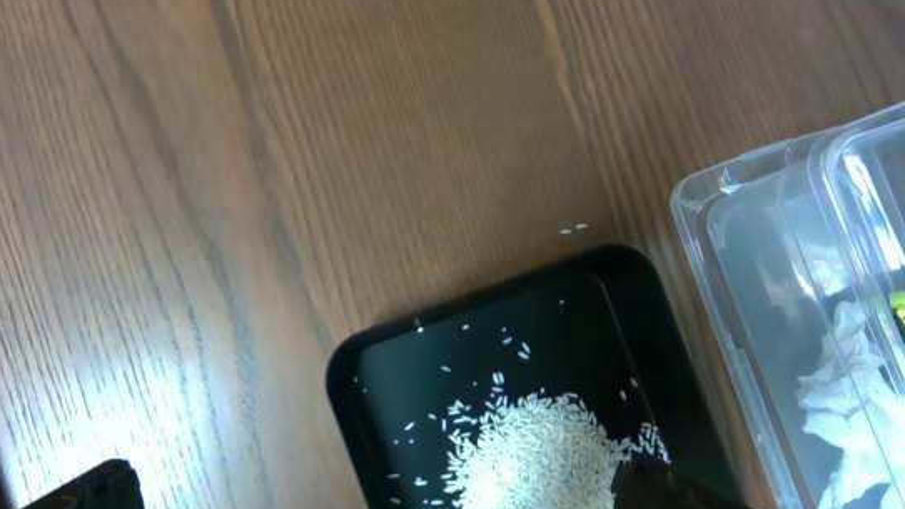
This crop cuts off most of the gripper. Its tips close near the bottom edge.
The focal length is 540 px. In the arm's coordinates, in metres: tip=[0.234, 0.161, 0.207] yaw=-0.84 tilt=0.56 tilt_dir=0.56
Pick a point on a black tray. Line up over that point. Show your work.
Black tray: pixel (588, 311)
Going straight down, the gripper lands at: (331, 389)
Error right in the image ~ 0.152 m
Error up in the image ~ 0.047 m
Image right, in the arm's axes = (cos(yaw), sin(yaw)) = (cos(-0.84), sin(-0.84)) = (0.667, -0.745)
Image up, in the arm's axes = (-sin(yaw), cos(yaw)) = (0.745, 0.667)
Move = error right * image right + error up * image up = 0.152 * (0.667, -0.745) + 0.047 * (0.745, 0.667) = (0.136, -0.082) m
Target = tip + move = (0.234, 0.161) + (0.136, -0.082) = (0.370, 0.079) m
Length of the move = sqrt(0.136**2 + (-0.082)**2) = 0.159 m
Lined up to begin with (within 0.02 m)? 0.159 >= 0.02, so no
